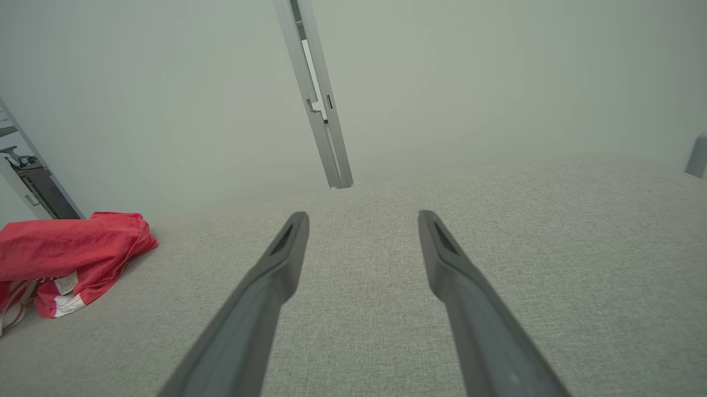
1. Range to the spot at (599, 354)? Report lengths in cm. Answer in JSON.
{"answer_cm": 17.5}
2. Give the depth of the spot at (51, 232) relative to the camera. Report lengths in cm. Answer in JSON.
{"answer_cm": 34.3}
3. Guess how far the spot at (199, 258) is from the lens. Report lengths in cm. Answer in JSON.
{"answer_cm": 37.7}
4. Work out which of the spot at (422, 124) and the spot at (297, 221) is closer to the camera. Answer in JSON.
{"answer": "spot at (297, 221)"}
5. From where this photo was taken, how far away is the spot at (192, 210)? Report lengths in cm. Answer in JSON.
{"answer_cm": 92.1}
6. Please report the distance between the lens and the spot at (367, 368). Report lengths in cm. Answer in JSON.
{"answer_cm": 20.2}
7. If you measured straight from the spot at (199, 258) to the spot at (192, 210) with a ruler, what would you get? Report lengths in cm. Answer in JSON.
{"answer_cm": 63.9}
